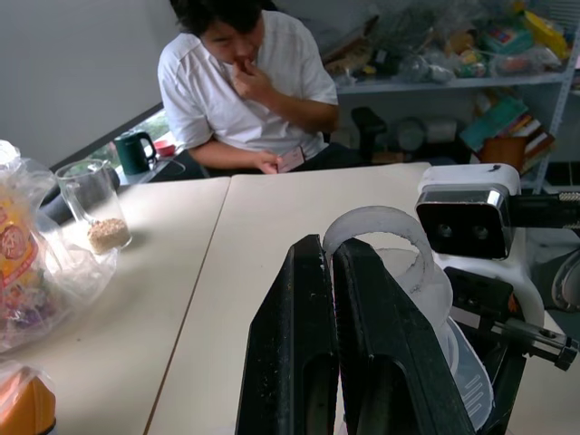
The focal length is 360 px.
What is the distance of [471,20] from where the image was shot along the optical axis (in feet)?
4.608

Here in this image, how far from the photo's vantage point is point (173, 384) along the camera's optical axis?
0.323 m

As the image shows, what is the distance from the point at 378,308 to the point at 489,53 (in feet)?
5.339

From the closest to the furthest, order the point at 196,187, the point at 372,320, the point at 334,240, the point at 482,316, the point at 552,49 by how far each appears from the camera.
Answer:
the point at 372,320 → the point at 334,240 → the point at 482,316 → the point at 196,187 → the point at 552,49

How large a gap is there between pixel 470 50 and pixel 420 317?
1.627m

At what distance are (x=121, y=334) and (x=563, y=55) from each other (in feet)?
5.461

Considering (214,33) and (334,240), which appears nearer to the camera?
(334,240)

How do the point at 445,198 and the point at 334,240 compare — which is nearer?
the point at 334,240

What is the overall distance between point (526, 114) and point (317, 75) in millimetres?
886

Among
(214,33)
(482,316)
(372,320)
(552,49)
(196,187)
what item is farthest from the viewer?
(552,49)

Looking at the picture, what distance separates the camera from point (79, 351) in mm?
369

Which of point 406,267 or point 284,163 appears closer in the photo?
point 406,267

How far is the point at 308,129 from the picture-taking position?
1.036 metres

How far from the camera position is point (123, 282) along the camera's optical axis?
17.95 inches

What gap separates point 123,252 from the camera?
51.3cm

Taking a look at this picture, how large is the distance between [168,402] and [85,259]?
22.6 cm

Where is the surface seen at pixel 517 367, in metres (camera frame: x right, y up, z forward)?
(0.109, -0.071, 0.168)

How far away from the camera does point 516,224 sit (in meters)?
0.168

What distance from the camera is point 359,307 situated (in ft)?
0.219

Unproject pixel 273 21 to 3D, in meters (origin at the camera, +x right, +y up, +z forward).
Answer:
(-0.043, 0.521, 0.936)

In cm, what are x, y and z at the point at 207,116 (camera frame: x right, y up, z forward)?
(-23.2, 28.9, 100.6)

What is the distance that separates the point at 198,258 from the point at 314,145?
0.715 m

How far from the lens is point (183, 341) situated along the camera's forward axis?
0.367 m
